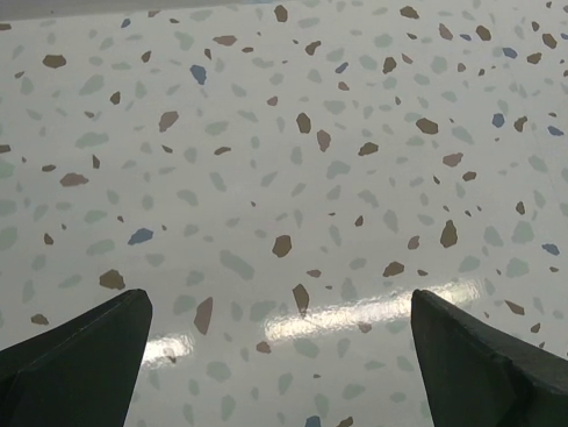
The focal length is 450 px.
* **distance camera to the surface at column 338, row 422:** 31.8 centimeters
* **3D dist the surface at column 165, row 80 to the surface at column 491, row 417:** 38.0 centimeters
* **the surface at column 165, row 80 distance from viewpoint:** 40.0 centimeters
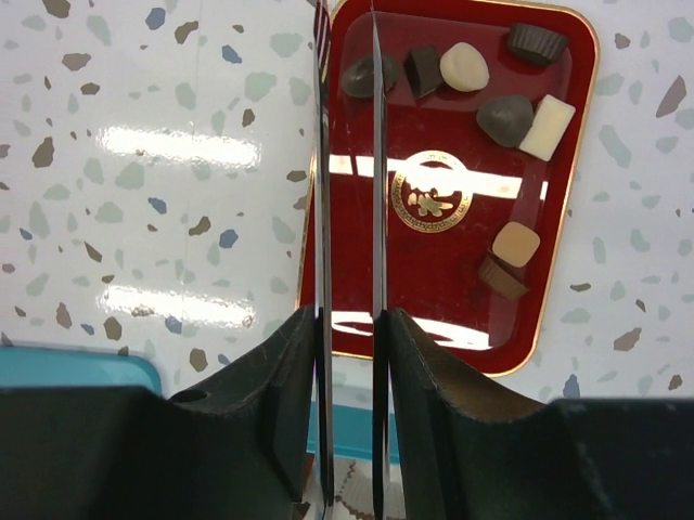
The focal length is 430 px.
* **distance camera to the surface at column 248, row 60:** 28.9 centimeters
* **3D dist the surface at column 663, row 209 to the surface at column 305, row 65:** 26.3 centimeters
* **the surface at column 591, row 281 distance from viewpoint:** 30.1 centimeters
